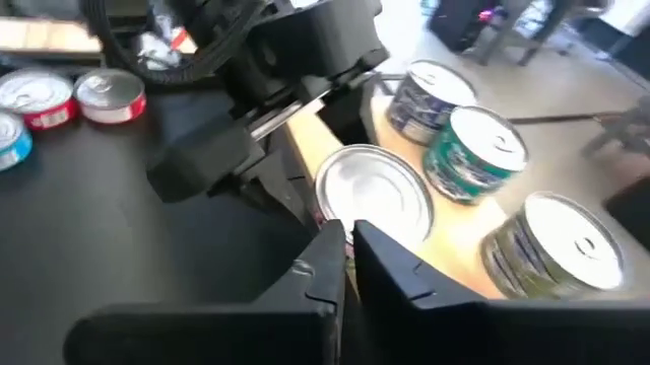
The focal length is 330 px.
What is the distance between the camera and the surface at column 526, row 243 (millimeters)? Answer in JSON. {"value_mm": 261}
200 mm: is the surface at column 501, row 263 farther than that from the camera? Answer in JSON. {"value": true}
Distance of the surface at column 588, row 44 from the lens (millimeters)? Answer in JSON. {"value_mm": 4175}
What depth does the camera see the surface at column 198, row 287 at (millimeters)? Answer in JSON. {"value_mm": 366}
So how far is the surface at column 198, row 287 from the surface at column 34, row 40 (millimeters)? Answer in JSON. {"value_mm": 504}
Which is nearest the camera out of the surface at column 147, row 205 and the surface at column 373, row 303? Answer in JSON. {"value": "surface at column 373, row 303"}
Could you work out the distance between the surface at column 147, row 205 and the surface at column 526, row 243 (millimeters)? Answer in JSON. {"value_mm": 409}
